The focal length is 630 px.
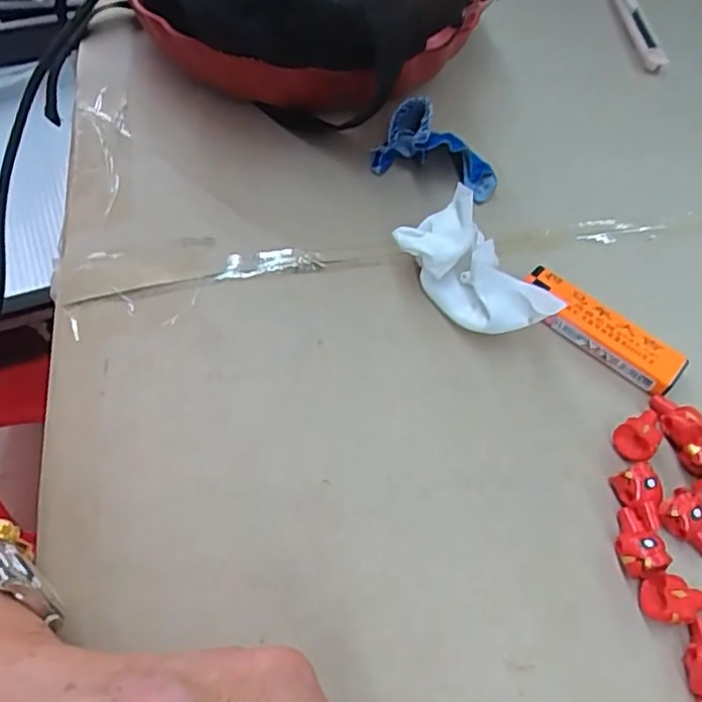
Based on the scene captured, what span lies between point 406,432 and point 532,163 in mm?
430

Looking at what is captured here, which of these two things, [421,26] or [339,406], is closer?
[339,406]

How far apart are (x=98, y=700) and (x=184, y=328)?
0.176 metres

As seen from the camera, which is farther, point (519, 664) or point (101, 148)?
point (101, 148)

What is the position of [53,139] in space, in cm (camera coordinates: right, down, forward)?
(-23.9, -17.0, 51.0)

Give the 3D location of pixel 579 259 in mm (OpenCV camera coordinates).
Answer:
(119, -48, 331)

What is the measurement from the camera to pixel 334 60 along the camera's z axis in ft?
1.073

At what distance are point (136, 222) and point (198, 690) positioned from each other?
0.246 m

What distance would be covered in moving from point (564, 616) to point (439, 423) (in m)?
0.088

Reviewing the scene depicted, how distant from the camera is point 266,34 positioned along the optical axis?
1.027ft

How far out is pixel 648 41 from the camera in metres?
0.457

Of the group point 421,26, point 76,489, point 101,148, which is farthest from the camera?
point 101,148

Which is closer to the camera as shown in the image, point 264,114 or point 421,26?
point 421,26

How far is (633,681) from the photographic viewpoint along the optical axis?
0.725 ft

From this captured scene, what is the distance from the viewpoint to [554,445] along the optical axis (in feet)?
0.881

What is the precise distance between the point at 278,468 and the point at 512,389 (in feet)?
0.355

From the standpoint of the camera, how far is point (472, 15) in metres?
0.373

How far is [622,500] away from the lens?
252 millimetres

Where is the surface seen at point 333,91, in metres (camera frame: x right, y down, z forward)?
(-0.010, -0.150, 0.366)

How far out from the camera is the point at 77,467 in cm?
26.5

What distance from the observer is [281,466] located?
265 mm

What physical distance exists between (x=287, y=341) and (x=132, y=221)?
0.114 metres

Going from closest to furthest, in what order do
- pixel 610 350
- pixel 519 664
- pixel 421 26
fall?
pixel 519 664 → pixel 610 350 → pixel 421 26
